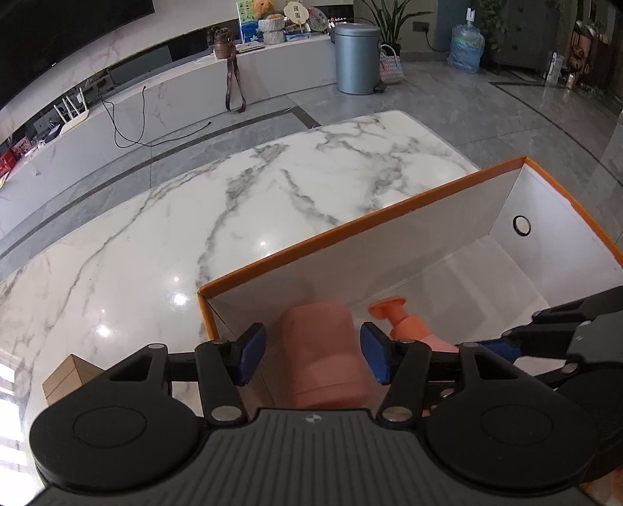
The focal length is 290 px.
the pink cup at (322, 354) to the orange-rimmed box at (350, 230) straight line - 8.2 cm
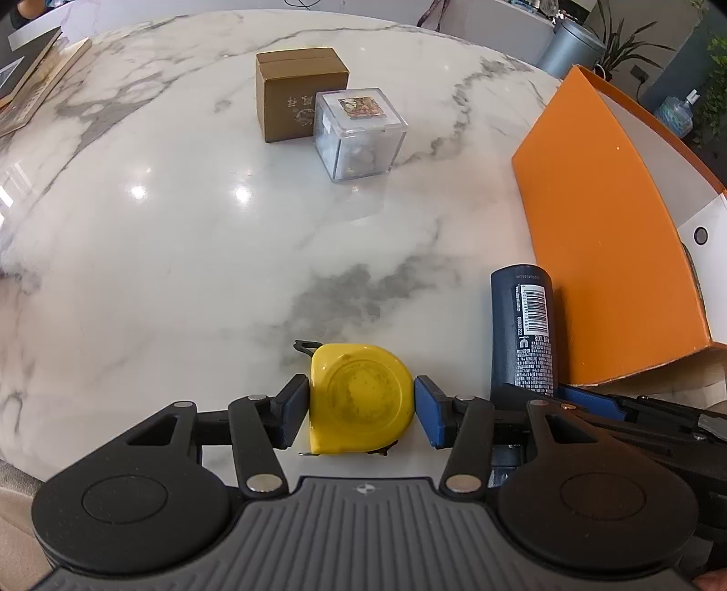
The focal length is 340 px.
the white marble desk at (182, 255) to the brown carton at (300, 93) straight line - 13.0 cm
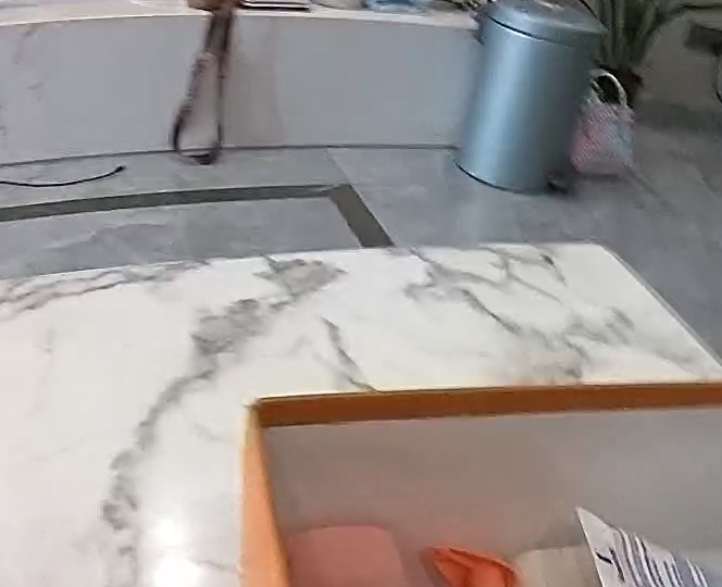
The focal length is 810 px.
point (380, 226) to point (163, 467) straight line - 117.4 cm
